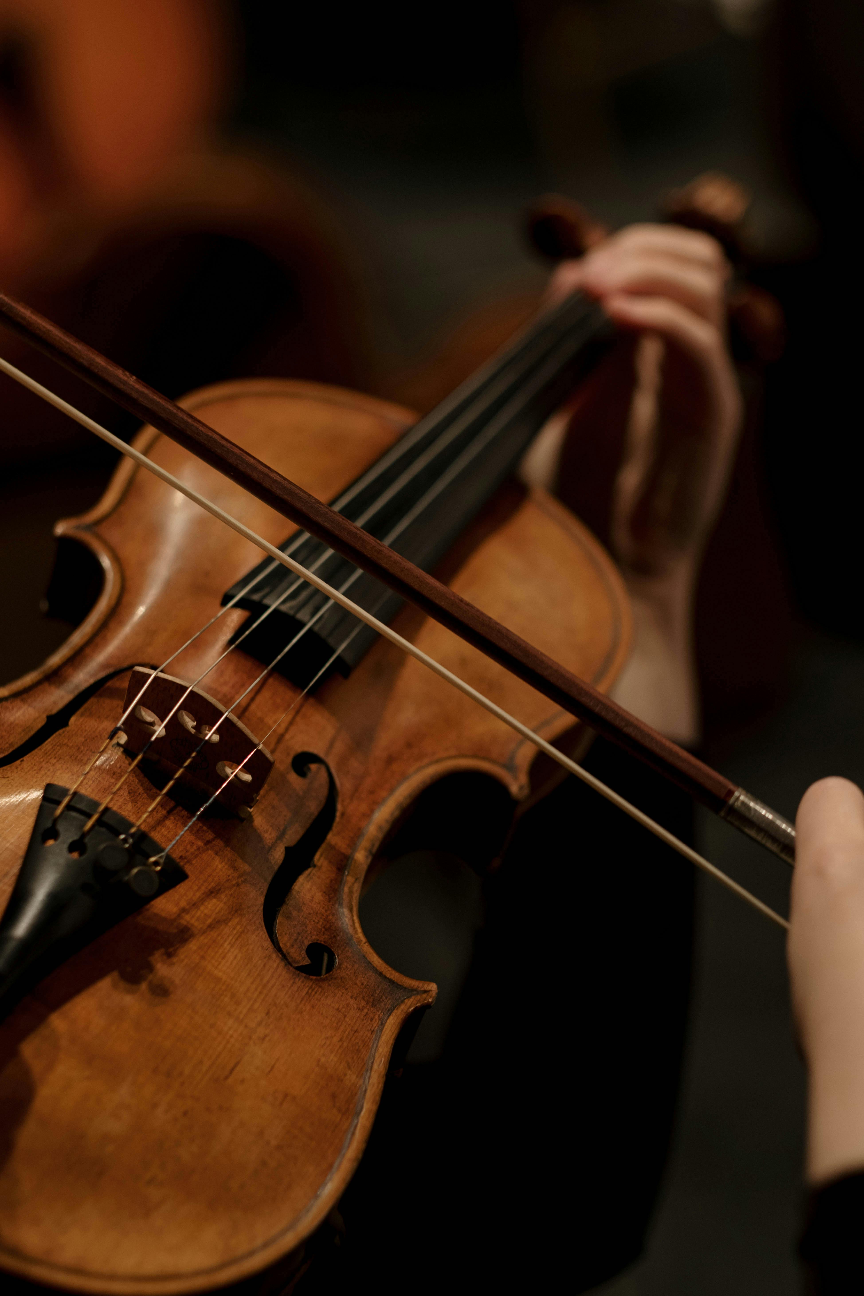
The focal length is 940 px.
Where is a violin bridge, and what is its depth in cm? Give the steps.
Position in the image: (194, 740)
Edges: (128, 687), (259, 792)
Size in pixels = √((259 - 128)² + (792 - 687)²) = 168 px
True size ≈ 3.9 cm
Distance from the camera = focal length · true size / size in pixels = 940 · 3.9 / 168 = 21.8 cm
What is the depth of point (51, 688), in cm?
23.0
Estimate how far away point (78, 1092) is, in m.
0.180
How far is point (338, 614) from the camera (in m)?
0.263
